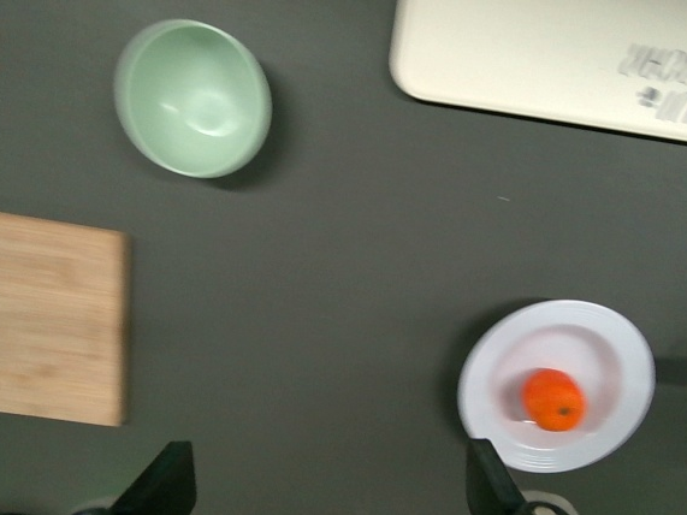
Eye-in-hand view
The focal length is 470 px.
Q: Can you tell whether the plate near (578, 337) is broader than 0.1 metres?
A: Yep
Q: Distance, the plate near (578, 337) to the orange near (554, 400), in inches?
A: Around 3.2 inches, point to point.
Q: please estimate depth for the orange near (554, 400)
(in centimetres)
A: I'd estimate 51.6 centimetres.
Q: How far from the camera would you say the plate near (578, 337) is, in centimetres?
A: I'd estimate 53.9 centimetres.
